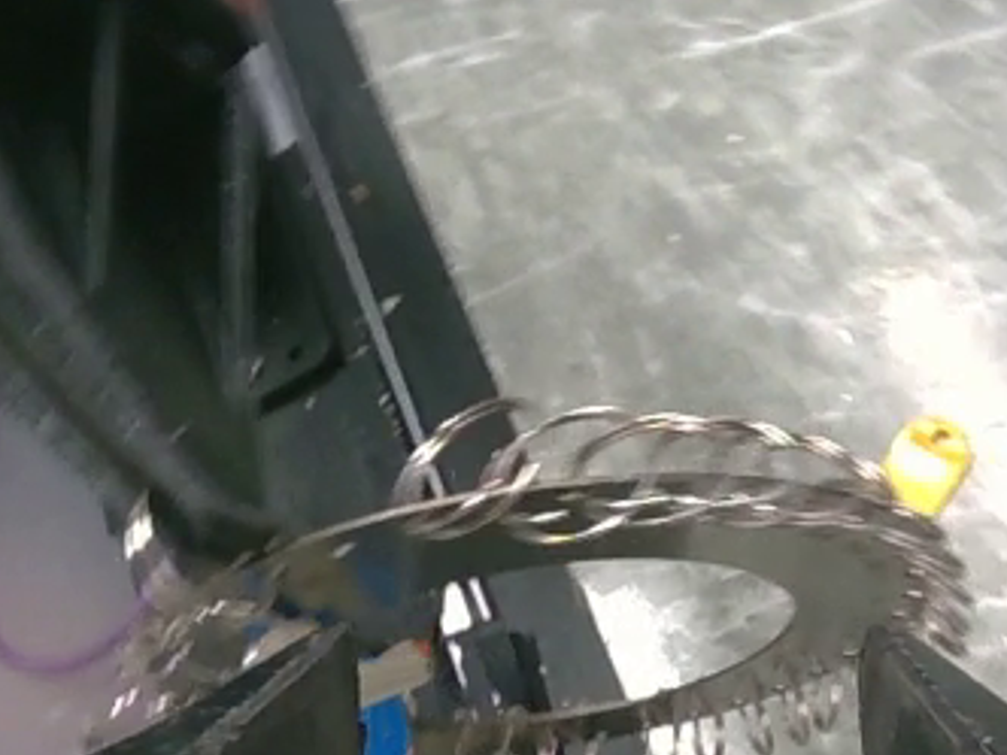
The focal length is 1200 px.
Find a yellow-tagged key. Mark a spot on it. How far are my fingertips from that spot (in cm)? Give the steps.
Where the fingertips would meet: at (604, 655), depth ≈ 14.9 cm
Yellow-tagged key: at (932, 459), depth ≈ 36.7 cm
Ahead = object depth - fingertip depth = 36.7 - 14.9 = 21.8 cm
Right of the fingertips ≈ 9.3 cm
Down from the fingertips ≈ -3.3 cm
Total distance = √(ahead² + right² + down²) = √(21.8² + 9.3² + (-3.3)²) = 23.9 cm
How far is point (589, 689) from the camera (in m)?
0.384
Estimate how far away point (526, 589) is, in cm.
40.3
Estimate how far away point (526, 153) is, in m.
0.466
